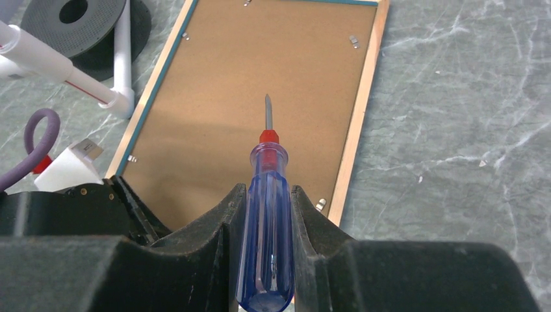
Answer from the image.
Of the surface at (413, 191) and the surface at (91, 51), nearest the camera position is the surface at (413, 191).
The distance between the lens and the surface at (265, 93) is 41.9 cm.
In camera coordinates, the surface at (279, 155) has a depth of 17.0 cm.
